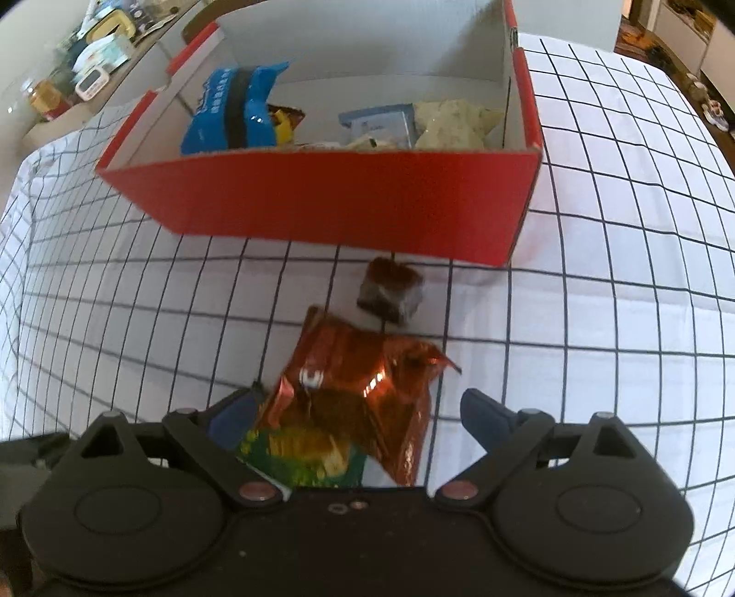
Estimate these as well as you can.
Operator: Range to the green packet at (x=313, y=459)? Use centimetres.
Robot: ~17.9 cm.
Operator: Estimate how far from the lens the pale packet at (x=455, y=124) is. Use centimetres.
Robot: ~19.3 cm.
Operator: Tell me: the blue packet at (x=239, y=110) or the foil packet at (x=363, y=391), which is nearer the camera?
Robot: The foil packet.
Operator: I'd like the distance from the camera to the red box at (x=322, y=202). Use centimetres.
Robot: ~16.9 cm.
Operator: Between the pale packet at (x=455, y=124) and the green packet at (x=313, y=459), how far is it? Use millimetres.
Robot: ~224 mm.
